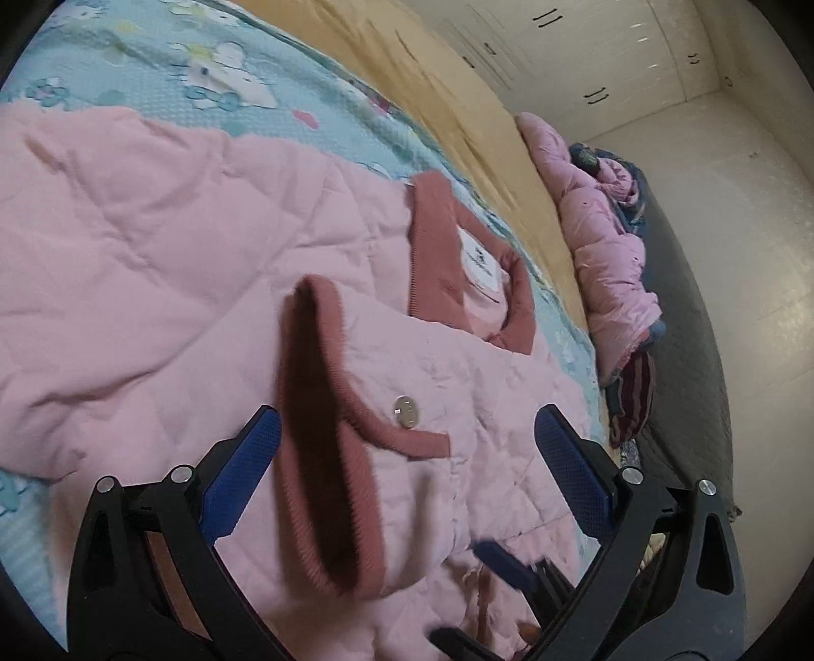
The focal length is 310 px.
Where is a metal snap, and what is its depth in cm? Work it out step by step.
Position in the image: (405, 409)
Opposite edges: (405, 396), (405, 428)
Apparent size = 428 - 396 = 32 px
Physical size: about 1.5 cm
Distance = focal length * physical size / apparent size = 310 * 1.5 / 32 = 14.5 cm
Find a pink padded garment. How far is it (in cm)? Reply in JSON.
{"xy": [601, 244], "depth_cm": 92.7}
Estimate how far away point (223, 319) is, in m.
0.120
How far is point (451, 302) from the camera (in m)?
0.251
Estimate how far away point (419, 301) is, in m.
0.229
